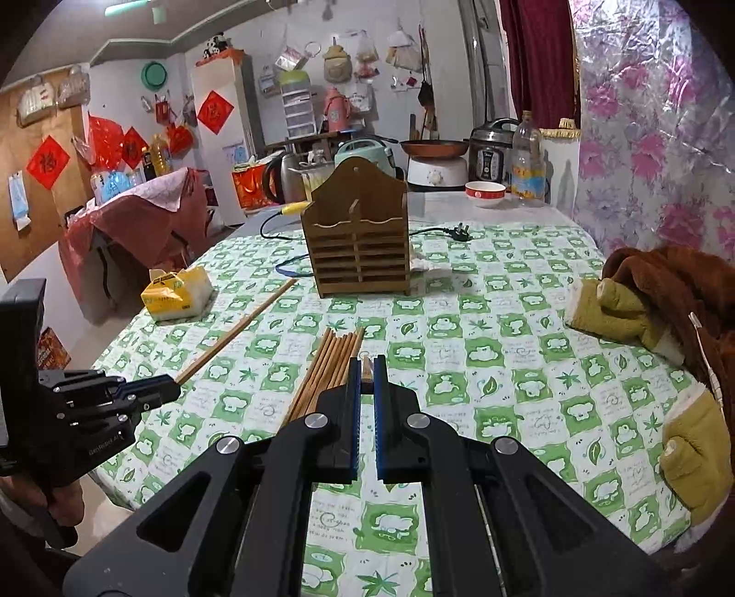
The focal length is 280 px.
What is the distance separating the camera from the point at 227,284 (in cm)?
51.3

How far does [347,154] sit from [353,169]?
1.971ft

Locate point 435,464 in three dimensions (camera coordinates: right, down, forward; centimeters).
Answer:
(1.7, 4.3, 6.1)

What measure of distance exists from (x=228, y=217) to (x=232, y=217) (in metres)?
0.053

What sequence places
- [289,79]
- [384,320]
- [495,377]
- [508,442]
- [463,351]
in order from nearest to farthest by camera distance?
[508,442]
[495,377]
[463,351]
[384,320]
[289,79]

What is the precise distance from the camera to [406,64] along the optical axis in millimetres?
1769

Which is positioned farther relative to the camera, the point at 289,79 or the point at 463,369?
the point at 289,79

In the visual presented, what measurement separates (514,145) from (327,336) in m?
0.767

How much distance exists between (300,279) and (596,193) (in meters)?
0.737

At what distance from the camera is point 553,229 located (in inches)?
21.48

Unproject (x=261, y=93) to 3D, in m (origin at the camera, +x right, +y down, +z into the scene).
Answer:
(-1.000, -1.881, 2.017)

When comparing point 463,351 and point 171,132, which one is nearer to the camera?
point 463,351

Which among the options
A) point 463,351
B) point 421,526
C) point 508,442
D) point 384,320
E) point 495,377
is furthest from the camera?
point 384,320

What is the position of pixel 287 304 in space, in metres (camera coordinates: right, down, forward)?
(-0.127, 0.016, 0.431)

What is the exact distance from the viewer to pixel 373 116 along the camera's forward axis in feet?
6.923

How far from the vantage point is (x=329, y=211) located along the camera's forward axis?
415 mm

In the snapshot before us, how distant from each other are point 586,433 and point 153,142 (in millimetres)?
2287

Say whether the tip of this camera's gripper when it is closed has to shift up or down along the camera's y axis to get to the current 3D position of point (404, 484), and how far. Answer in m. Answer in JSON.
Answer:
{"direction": "down", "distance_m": 0.119}

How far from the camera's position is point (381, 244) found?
38.3cm

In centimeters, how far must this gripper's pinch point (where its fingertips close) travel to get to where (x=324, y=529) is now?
15.5

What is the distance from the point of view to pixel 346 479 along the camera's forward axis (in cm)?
6.6

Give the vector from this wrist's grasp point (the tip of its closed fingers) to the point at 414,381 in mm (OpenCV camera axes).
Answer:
(47, 54, 154)

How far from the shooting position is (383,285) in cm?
41.4

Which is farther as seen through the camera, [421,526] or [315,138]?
[315,138]

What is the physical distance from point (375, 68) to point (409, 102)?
429 millimetres

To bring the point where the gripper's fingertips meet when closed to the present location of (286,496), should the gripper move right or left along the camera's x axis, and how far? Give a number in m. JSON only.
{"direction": "left", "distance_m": 0.019}

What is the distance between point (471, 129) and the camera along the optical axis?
190.8 centimetres
